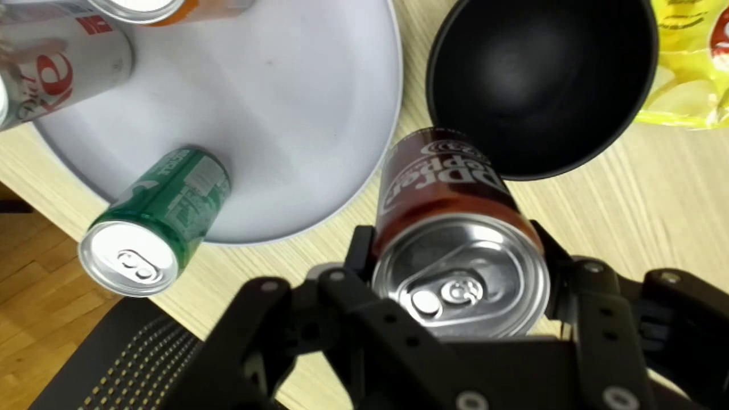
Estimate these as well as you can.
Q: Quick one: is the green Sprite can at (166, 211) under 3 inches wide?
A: Yes.
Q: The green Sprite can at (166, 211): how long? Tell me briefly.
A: close to 4.4 inches
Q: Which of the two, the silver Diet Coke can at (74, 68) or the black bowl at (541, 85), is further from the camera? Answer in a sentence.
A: The black bowl is deeper.
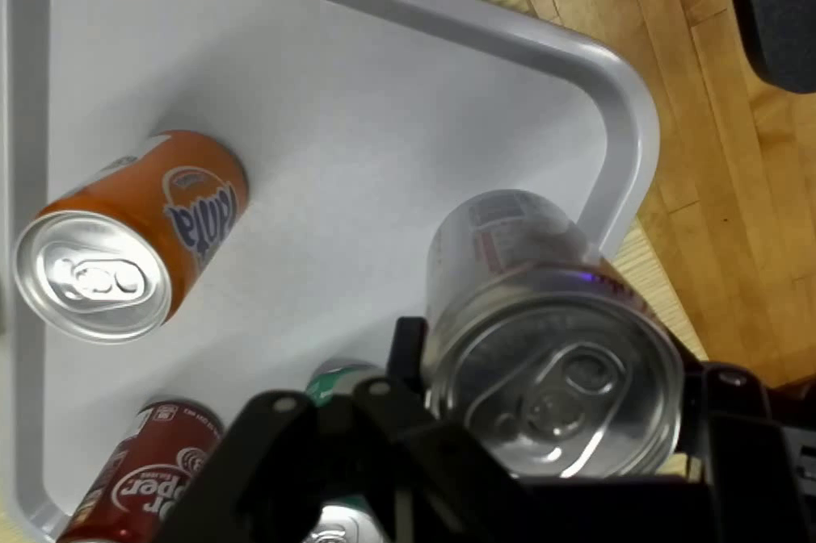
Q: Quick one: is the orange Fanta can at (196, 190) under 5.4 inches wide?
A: Yes.
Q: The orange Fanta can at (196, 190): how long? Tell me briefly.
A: close to 4.4 inches
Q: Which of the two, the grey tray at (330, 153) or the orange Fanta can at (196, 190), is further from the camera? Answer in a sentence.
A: The grey tray is deeper.
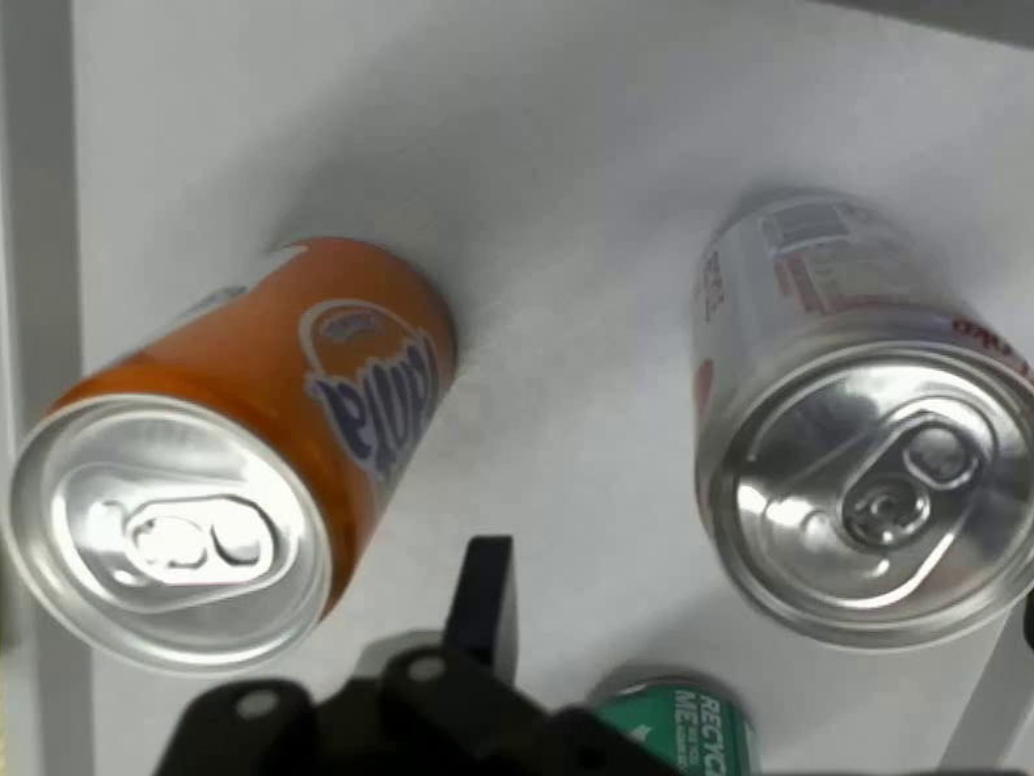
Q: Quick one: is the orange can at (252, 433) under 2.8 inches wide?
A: Yes.
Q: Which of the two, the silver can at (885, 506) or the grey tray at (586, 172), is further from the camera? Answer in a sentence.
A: The grey tray is deeper.
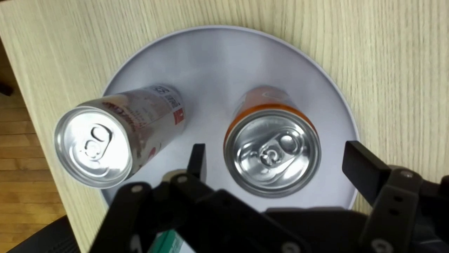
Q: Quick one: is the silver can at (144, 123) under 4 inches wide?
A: Yes.
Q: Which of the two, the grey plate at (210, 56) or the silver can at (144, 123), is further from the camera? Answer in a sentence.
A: The grey plate is deeper.
